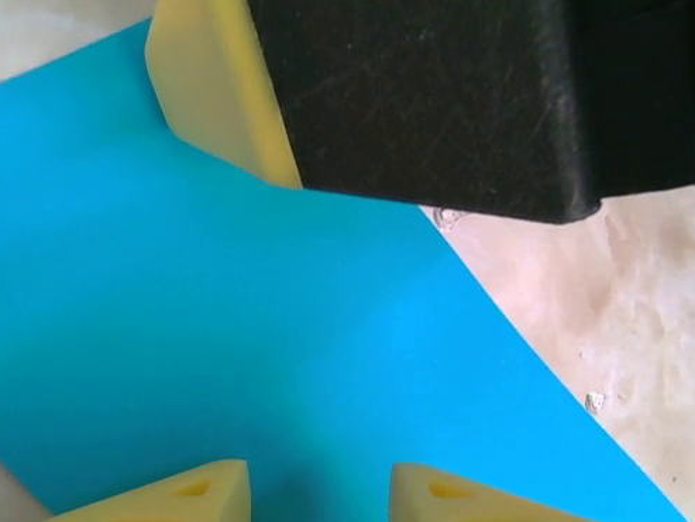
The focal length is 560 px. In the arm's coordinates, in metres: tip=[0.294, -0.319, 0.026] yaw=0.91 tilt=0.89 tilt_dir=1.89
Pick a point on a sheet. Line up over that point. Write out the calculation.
Sheet: pixel (224, 339)
Spot straight below the gripper: (284, 482)
Error right in the picture ≈ -0.013 m
Error up in the picture ≈ 0.025 m
Picture right, in the arm's axes = (cos(yaw), sin(yaw)) = (cos(0.91), sin(0.91)) = (0.614, 0.790)
Picture up, in the arm's axes = (-sin(yaw), cos(yaw)) = (-0.790, 0.614)
Move = error right * picture right + error up * picture up = -0.013 * (0.614, 0.790) + 0.025 * (-0.790, 0.614) = (-0.028, 0.005) m
Target = tip + move = (0.294, -0.319) + (-0.028, 0.005) = (0.266, -0.314) m
Distance to move = sqrt((-0.028)^2 + 0.005^2) = 0.028 m
Lined up before moving (within 0.02 m)? 0.028 >= 0.02, so no
